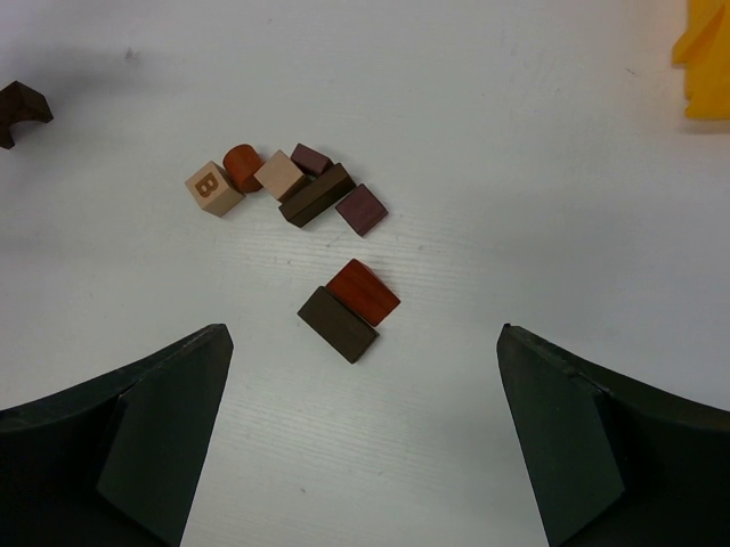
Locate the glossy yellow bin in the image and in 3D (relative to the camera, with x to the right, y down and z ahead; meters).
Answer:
[707,58], at (0.223, -0.137, 0.286)

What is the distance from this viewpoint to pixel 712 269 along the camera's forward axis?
1.009 ft

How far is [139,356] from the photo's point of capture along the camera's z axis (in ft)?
1.276

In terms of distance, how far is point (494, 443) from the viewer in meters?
0.325

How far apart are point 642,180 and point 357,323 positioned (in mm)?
232

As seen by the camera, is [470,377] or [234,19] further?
[234,19]

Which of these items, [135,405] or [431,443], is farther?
[431,443]

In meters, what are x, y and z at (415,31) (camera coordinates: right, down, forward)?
(0.045, -0.198, 0.368)

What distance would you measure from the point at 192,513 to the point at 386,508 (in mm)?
161

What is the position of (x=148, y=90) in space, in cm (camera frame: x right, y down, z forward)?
(-19.7, -16.8, 41.4)

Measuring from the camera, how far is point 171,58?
0.412 metres

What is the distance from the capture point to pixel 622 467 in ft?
0.250

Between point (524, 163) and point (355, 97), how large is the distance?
0.482ft

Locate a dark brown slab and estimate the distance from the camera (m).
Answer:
[337, 325], 0.343 m

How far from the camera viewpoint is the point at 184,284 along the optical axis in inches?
15.22

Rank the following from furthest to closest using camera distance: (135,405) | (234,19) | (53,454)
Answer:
(234,19), (135,405), (53,454)

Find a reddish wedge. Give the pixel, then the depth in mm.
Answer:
(363, 291), 334 mm

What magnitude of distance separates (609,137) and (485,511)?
0.947 feet

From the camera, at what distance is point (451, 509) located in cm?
32.7

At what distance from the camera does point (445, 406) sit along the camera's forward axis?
33.5 cm
